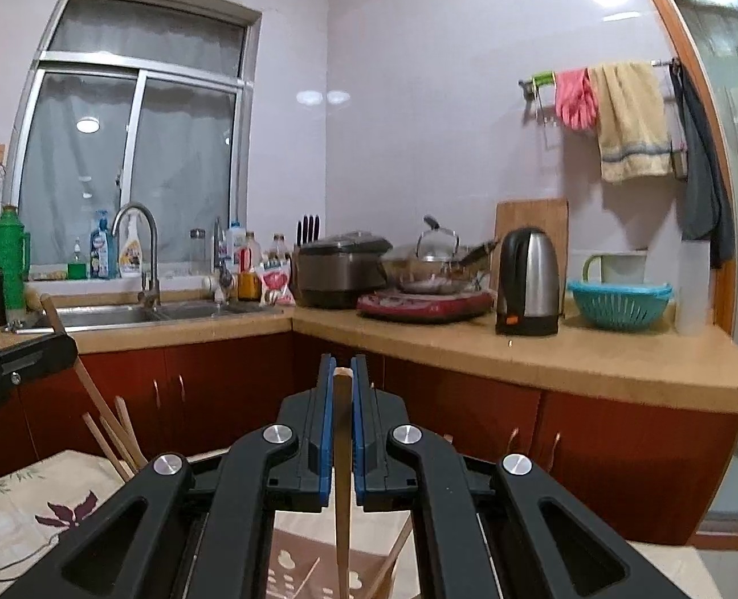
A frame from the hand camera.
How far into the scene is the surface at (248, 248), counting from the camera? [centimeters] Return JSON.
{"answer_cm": 130.2}
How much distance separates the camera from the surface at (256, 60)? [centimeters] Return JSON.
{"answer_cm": 140.1}
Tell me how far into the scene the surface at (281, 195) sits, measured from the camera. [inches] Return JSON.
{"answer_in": 62.7}
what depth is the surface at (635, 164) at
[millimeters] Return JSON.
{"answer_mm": 678}
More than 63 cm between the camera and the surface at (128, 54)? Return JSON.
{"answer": true}
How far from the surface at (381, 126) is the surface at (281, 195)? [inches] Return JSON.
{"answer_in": 22.7}
